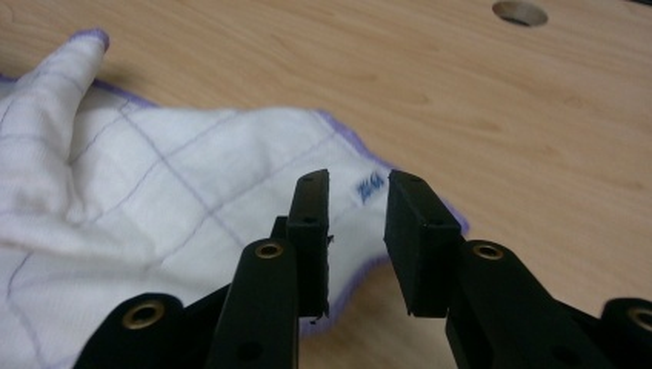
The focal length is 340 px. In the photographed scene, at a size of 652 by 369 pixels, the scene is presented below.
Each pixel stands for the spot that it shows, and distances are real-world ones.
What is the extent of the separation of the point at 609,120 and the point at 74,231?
1.085ft

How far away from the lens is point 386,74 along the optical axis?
24.9 cm

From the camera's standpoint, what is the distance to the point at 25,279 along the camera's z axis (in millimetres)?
144

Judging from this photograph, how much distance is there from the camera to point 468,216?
179 millimetres

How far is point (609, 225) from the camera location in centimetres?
17.8

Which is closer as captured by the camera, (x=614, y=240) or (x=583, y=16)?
(x=614, y=240)

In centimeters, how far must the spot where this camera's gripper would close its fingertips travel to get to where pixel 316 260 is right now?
4.1

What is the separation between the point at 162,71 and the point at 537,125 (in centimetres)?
26.6

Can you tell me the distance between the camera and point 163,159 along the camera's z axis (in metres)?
0.19

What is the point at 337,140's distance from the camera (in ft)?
0.68

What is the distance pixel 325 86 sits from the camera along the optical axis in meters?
0.24

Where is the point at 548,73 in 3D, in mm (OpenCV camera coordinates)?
(172, -86, 256)

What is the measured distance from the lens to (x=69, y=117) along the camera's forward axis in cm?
18.0

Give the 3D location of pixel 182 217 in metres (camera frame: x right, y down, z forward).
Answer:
(-0.074, 0.017, 0.173)

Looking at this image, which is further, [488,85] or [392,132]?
[488,85]

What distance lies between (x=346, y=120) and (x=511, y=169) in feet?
0.34

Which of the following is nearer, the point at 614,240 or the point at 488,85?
the point at 614,240

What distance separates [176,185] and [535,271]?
19.1cm

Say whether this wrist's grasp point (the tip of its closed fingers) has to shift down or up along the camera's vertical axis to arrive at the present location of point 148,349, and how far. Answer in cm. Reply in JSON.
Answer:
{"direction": "down", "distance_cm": 1.9}

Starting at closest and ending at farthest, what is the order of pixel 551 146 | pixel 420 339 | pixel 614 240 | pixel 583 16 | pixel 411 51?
1. pixel 420 339
2. pixel 614 240
3. pixel 551 146
4. pixel 411 51
5. pixel 583 16

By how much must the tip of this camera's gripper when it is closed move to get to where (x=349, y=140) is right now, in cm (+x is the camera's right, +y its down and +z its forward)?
(0.6, -3.3, 9.5)

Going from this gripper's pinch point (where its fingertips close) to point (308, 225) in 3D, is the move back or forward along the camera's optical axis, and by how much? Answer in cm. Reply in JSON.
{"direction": "back", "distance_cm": 3.8}

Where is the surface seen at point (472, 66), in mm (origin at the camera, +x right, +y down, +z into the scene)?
(114, -91, 258)

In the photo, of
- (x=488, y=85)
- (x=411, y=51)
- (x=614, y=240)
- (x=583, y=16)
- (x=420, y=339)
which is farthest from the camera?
(x=583, y=16)

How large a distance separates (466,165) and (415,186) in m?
0.13

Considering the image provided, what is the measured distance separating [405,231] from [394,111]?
0.16 metres

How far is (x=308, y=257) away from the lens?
7.4cm
